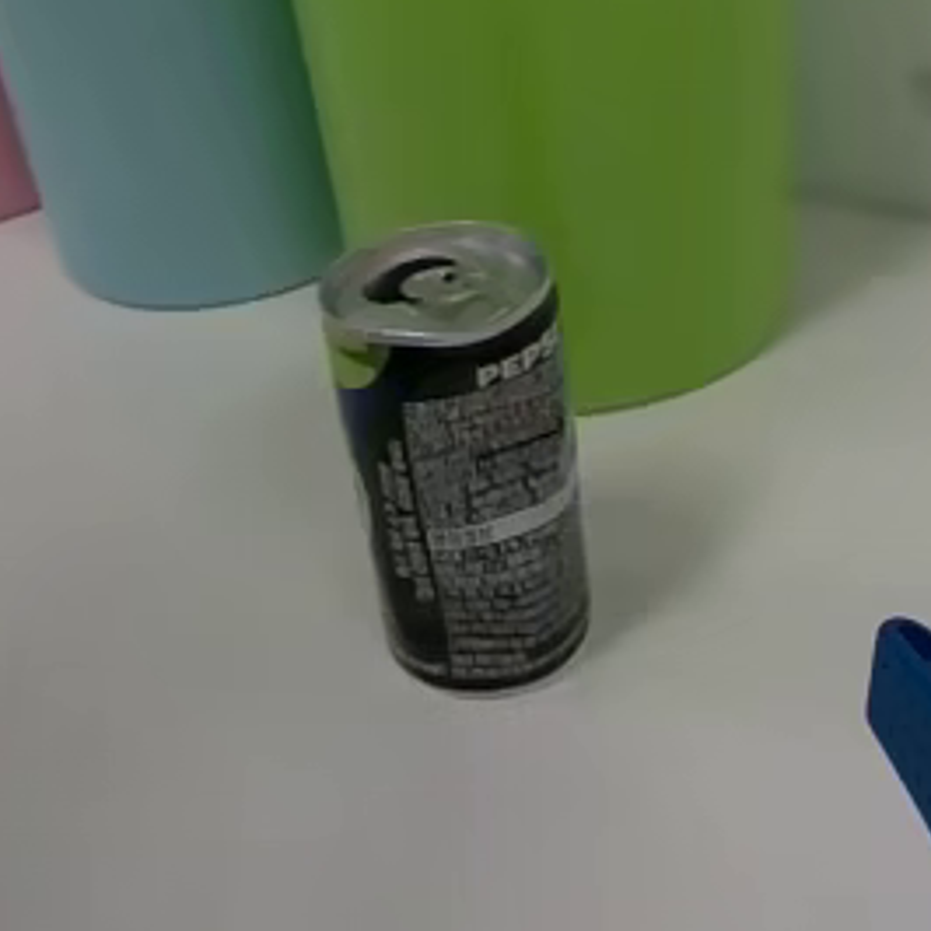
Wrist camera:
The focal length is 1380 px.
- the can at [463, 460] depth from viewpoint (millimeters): 300
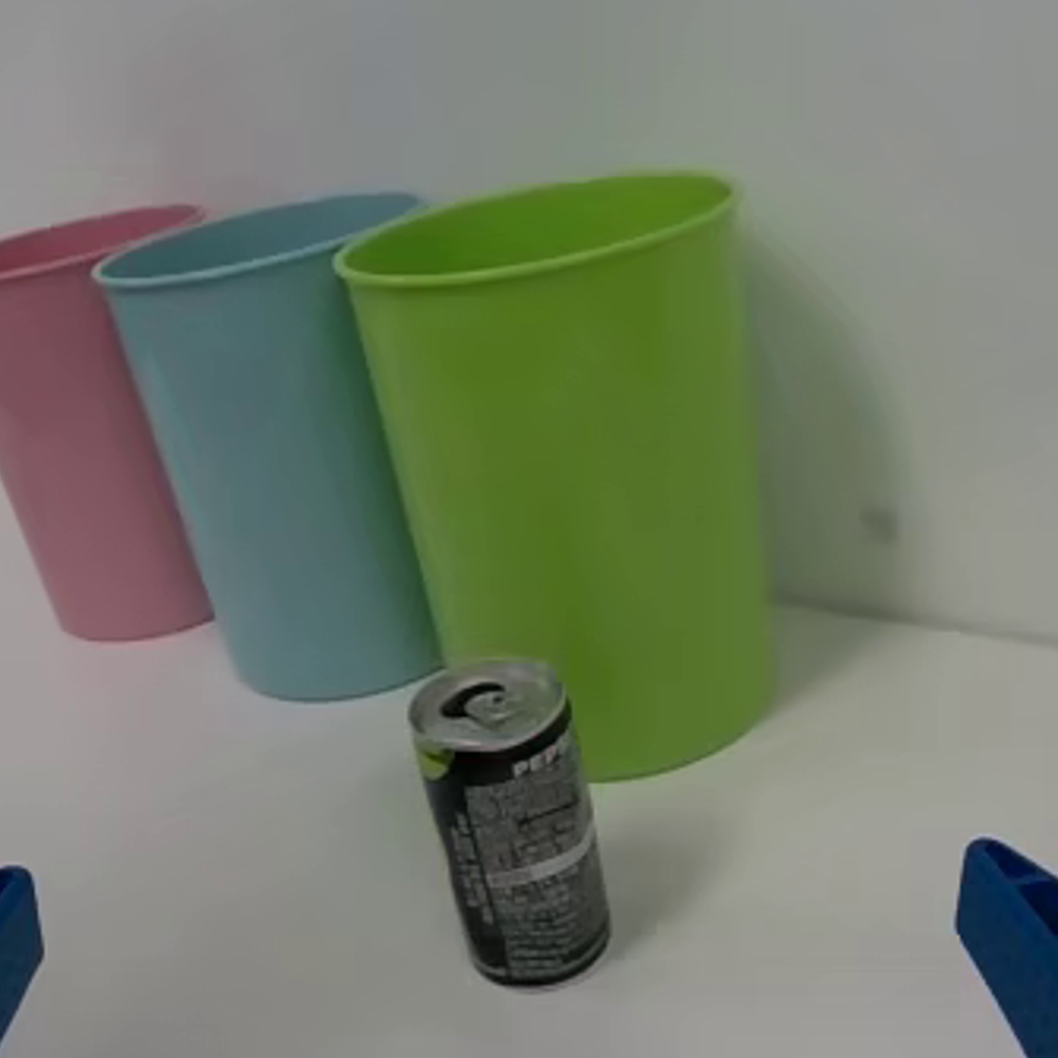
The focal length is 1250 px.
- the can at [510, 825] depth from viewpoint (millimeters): 393
